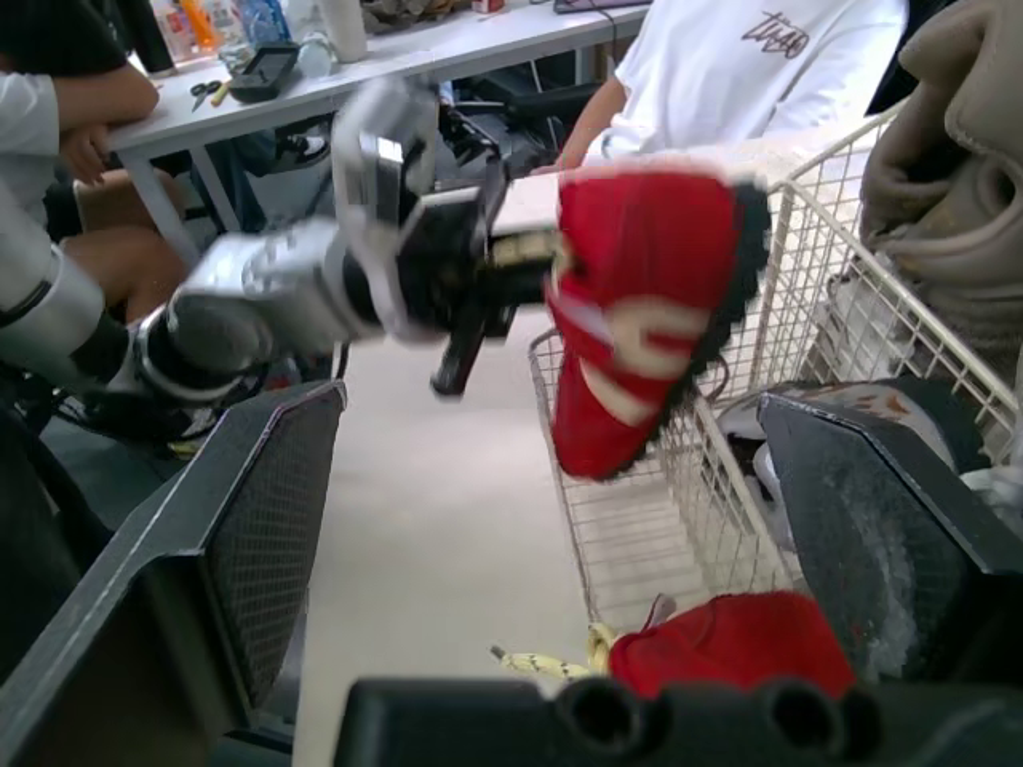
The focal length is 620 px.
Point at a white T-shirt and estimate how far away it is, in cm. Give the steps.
Pixel: (715, 71)
Edge pixels: (623, 82), (899, 38)
Size in the image = sqrt((899 - 623)^2 + (82 - 38)^2) = 279 px
Physical size: about 39.2 cm
Distance from the camera = focal length * physical size / size in the image = 620 * 39.2 / 279 = 87.1 cm
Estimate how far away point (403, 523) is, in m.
0.41
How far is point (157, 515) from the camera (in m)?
0.06
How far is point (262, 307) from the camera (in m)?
0.32
